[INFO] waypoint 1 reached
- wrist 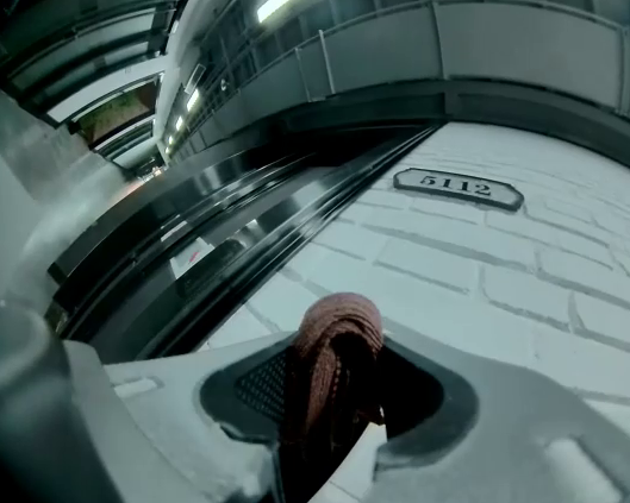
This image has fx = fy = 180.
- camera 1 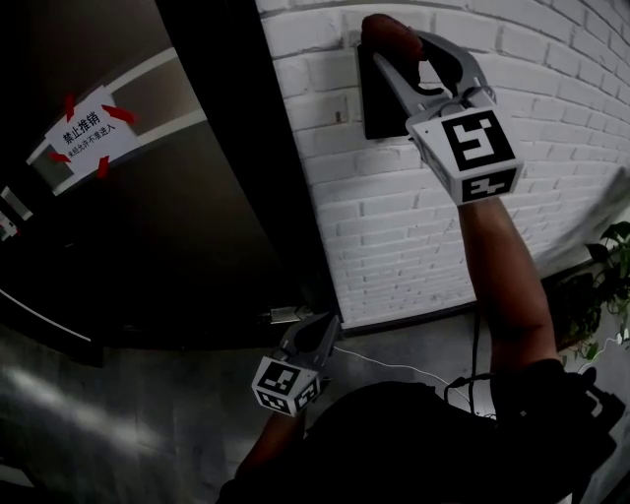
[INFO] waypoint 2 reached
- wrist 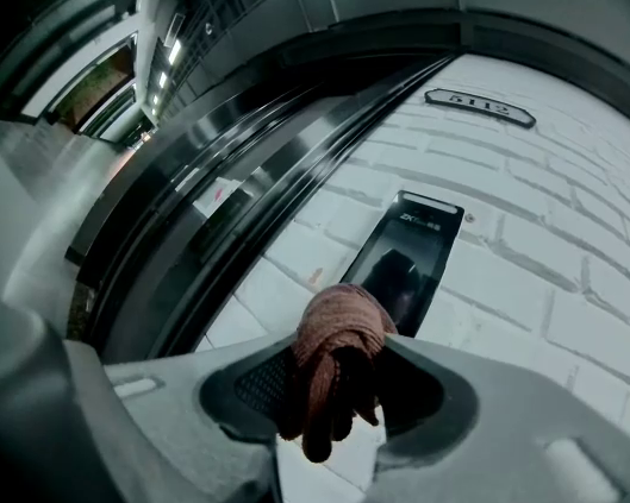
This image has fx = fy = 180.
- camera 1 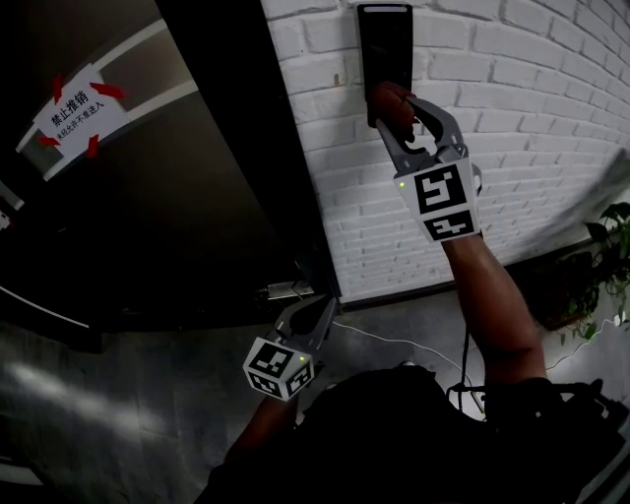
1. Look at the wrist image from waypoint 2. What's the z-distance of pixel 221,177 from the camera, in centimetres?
89 cm
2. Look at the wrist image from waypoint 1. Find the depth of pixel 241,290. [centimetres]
23 cm
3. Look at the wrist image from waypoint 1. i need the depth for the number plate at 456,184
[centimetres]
28 cm
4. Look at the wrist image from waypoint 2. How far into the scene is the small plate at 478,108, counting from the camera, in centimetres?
22 cm
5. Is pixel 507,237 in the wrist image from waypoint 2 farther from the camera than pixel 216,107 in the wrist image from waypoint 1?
No
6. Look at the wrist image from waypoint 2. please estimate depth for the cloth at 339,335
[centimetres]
8 cm
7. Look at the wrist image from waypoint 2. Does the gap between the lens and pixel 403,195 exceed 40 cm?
No
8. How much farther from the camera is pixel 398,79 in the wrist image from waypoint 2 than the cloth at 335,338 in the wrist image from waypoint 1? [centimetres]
25 cm
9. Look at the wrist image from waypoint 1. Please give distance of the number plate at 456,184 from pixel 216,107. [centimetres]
398 cm
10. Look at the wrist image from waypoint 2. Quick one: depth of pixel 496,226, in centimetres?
14 cm
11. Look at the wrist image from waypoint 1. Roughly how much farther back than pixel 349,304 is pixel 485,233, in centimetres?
10 cm
